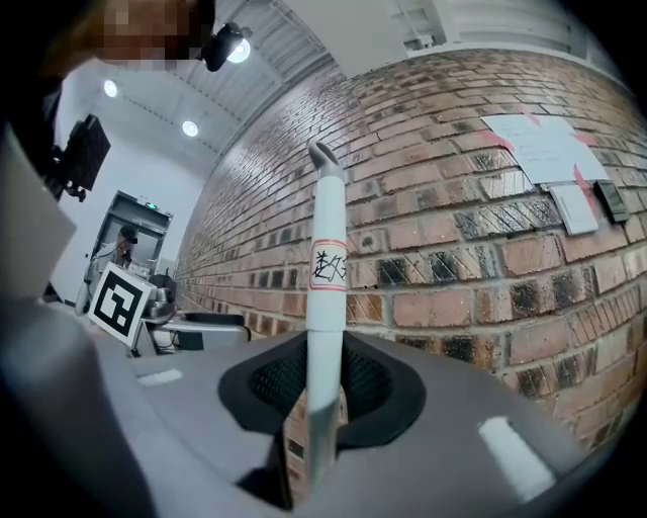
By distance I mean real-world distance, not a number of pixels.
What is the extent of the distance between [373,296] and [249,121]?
5.101 m

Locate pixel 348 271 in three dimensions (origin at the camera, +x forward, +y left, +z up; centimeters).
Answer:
(28.1, -4.2, -2.7)

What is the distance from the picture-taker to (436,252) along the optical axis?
203 mm

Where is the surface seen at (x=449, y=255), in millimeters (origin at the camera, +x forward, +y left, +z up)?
(190, -183, 2)

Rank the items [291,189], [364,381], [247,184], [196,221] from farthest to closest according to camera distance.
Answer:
1. [196,221]
2. [247,184]
3. [291,189]
4. [364,381]

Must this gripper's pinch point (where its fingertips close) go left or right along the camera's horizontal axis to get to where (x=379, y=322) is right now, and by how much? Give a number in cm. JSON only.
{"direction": "right", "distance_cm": 9.2}

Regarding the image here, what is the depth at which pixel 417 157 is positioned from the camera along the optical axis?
0.258 meters

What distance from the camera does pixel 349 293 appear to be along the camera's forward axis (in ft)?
0.871

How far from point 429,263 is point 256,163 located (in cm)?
110.1

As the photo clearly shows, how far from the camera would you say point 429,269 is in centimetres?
20.2

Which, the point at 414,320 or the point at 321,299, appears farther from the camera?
the point at 414,320

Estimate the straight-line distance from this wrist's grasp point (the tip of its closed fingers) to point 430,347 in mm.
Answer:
180

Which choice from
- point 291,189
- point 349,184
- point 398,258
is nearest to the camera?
point 398,258

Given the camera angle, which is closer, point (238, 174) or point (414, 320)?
point (414, 320)

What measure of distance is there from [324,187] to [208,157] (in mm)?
6611

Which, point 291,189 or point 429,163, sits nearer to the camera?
point 429,163

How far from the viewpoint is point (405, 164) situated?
268mm

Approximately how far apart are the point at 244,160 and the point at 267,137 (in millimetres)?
338

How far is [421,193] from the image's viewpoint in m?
0.238

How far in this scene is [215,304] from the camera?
1.985ft

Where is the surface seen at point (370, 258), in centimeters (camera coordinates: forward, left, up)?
(26.3, -7.9, -0.3)

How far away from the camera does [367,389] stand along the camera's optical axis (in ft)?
0.228

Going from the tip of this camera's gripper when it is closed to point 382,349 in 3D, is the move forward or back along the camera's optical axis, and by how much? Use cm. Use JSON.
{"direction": "back", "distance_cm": 3.4}

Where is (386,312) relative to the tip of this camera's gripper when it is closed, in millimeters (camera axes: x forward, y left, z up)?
(114, -102, -33)

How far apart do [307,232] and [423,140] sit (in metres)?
0.349

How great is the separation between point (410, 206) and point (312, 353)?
269 millimetres

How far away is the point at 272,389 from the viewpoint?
6.4 cm
